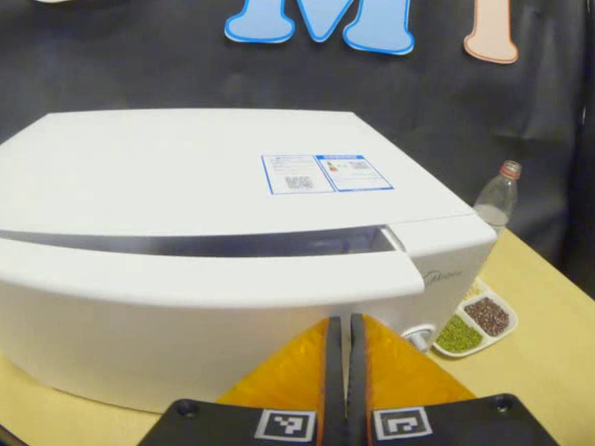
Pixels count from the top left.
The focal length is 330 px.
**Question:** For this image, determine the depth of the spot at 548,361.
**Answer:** 35.6 centimetres.

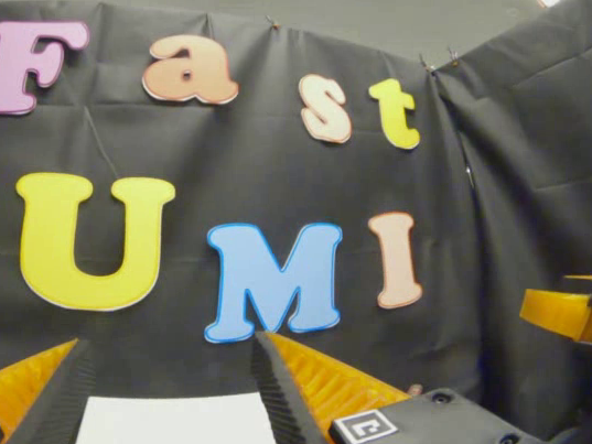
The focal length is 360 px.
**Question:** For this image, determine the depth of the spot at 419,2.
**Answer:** 207.4 centimetres.

